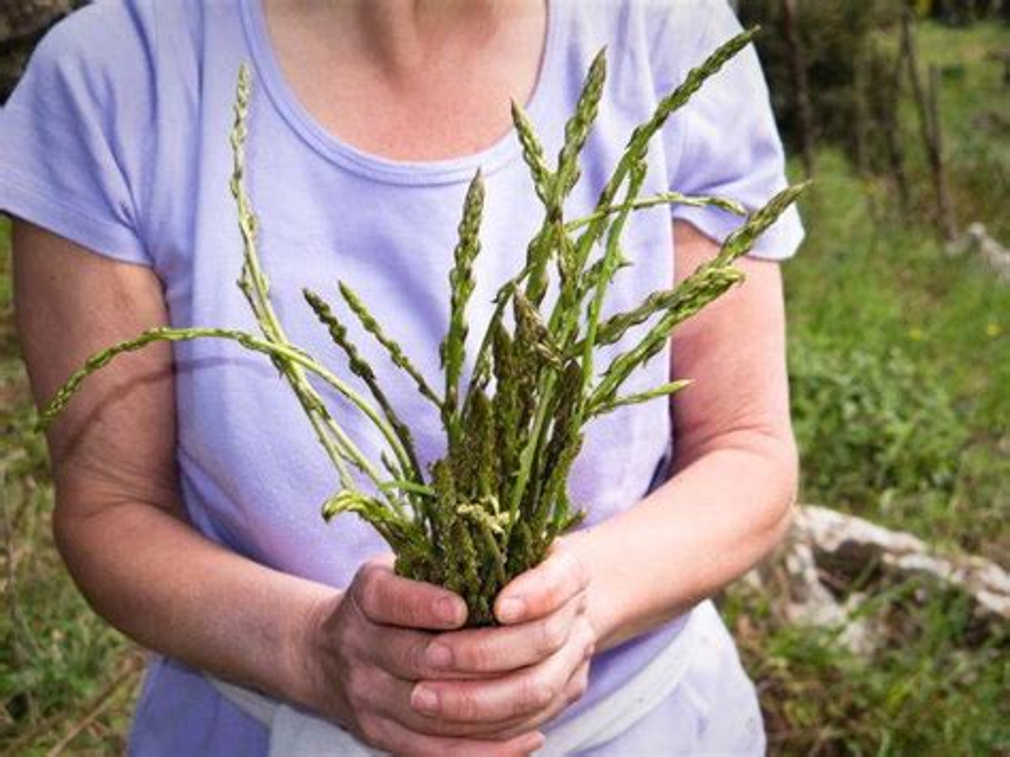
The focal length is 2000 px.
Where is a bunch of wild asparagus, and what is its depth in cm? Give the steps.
Position in the image: (508, 365)
Edge pixels: (329, 519), (751, 33)
Span in pixels = sqrt((751 - 329)^2 + (519 - 33)^2) = 644 px
Physical span: about 30.0 cm
Distance from the camera = focal length * physical span / span in pixels = 2000 * 30.0 / 644 = 93.2 cm
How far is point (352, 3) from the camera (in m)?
1.145
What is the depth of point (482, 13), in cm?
116.6
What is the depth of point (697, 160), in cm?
118.5
